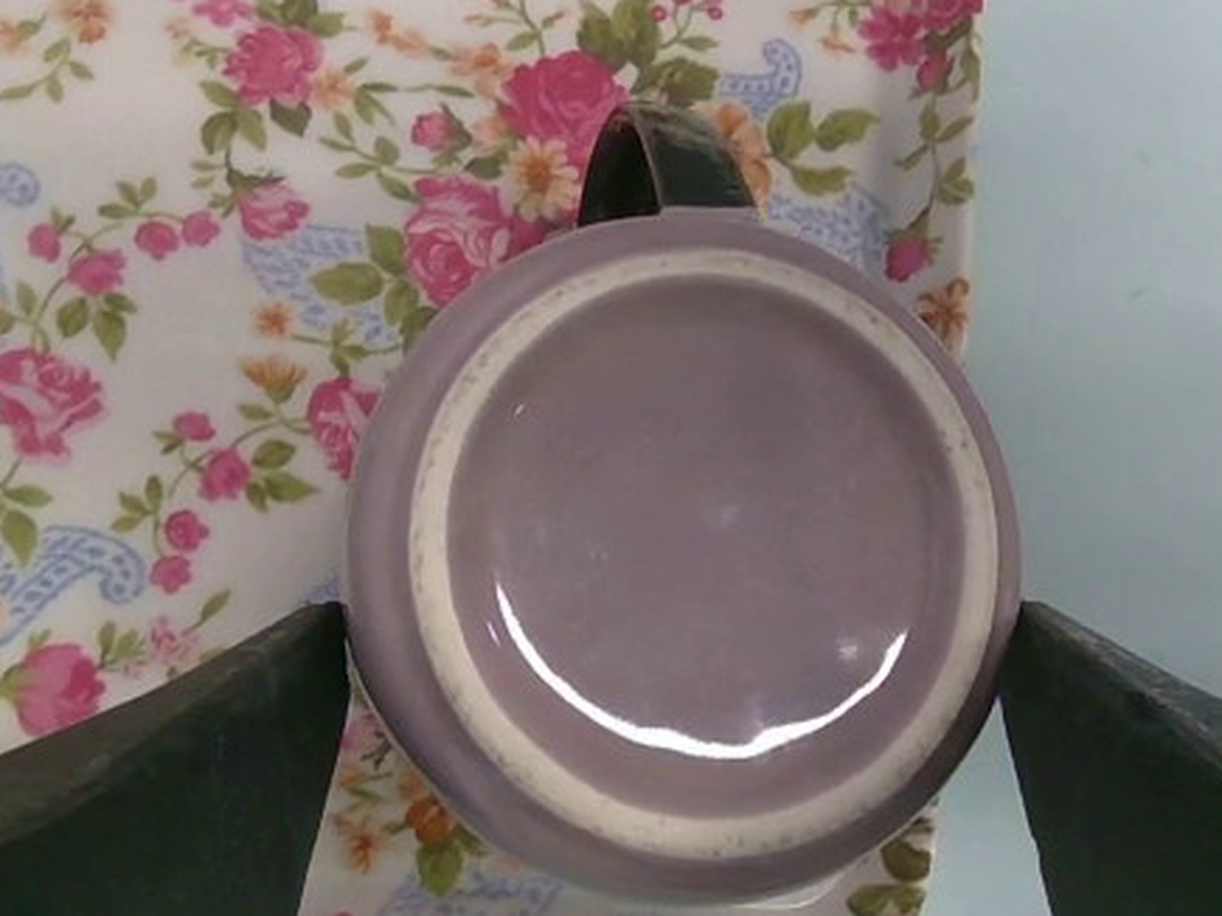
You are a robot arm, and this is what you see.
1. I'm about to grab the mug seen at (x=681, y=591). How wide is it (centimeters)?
It's about 7.8 cm across.
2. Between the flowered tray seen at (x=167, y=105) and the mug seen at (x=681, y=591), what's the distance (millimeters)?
Best guess: 148 mm.
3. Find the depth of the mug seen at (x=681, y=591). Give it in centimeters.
12.6 cm, roughly.
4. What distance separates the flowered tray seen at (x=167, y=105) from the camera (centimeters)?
20.2 cm, roughly.
